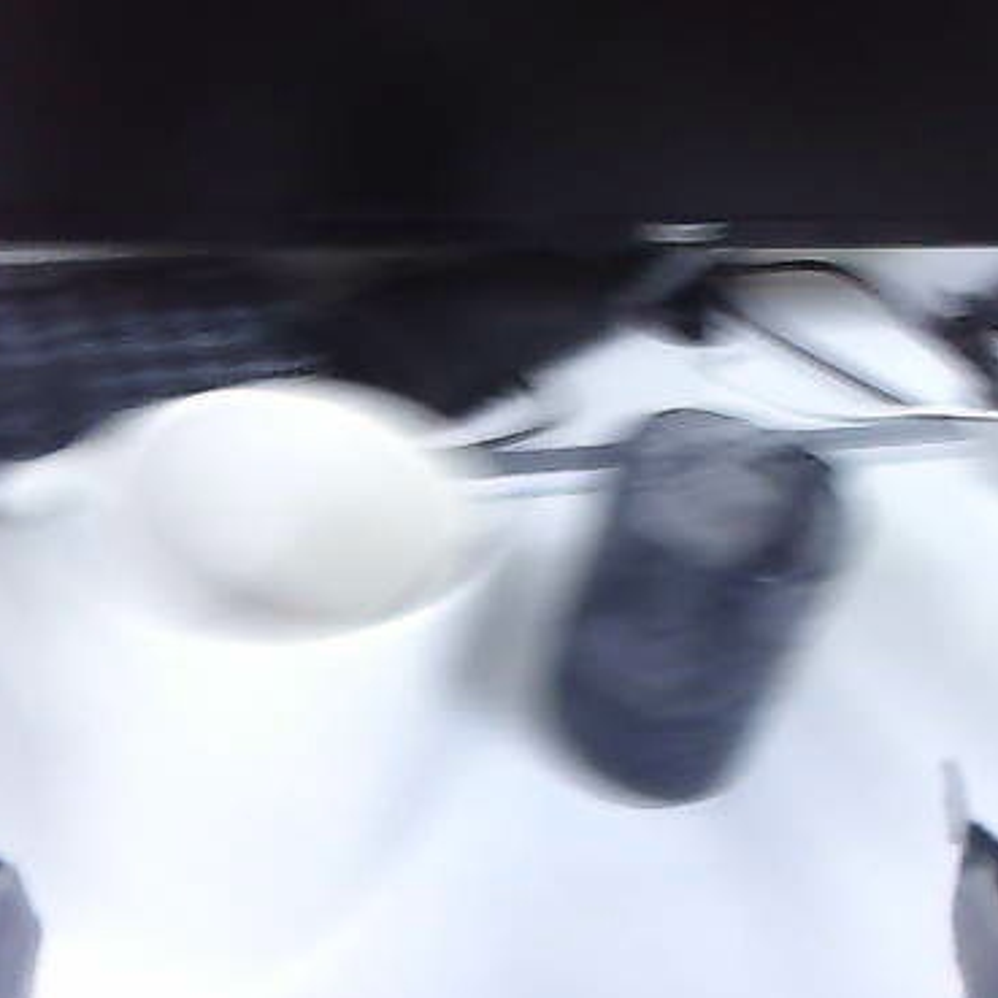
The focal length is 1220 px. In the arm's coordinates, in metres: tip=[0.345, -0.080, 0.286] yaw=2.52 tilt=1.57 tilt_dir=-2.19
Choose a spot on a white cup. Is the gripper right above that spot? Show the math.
White cup: at (252, 604)
Spot straight below the gripper: below the image
Gap right in the image ≈ -0.053 m
Gap up in the image ≈ 0.186 m
Image right, in the arm's axes = (cos(yaw), sin(yaw)) = (cos(2.52), sin(2.52)) = (-0.813, 0.582)
Image up, in the arm's axes = (-sin(yaw), cos(yaw)) = (-0.582, -0.813)
Move = gap right · image right + gap up · image up = -0.053 · (-0.813, 0.582) + 0.186 · (-0.582, -0.813) = (-0.065, -0.182) m
New position = tip + move = (0.345, -0.080) + (-0.065, -0.182) = (0.280, -0.262) m
Length of the move = √((-0.065)² + (-0.182)²) = 0.193 m
Lined up (within 0.02 m)? 0.193 ≥ 0.02, so no
